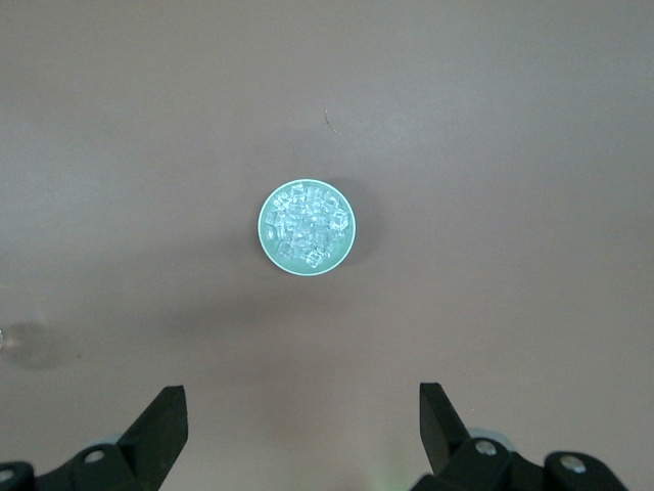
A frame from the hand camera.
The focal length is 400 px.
### Work out how far point (x=313, y=313) is from the ice at (x=308, y=226).
A) 5.7 inches
B) 8.3 inches
A

### Say the depth of the ice at (x=308, y=226).
A) 22.3 inches
B) 42.3 inches
A

### What depth would a depth sensor at the camera report for point (x=219, y=98)?
A) 22.3 inches
B) 45.1 inches
A

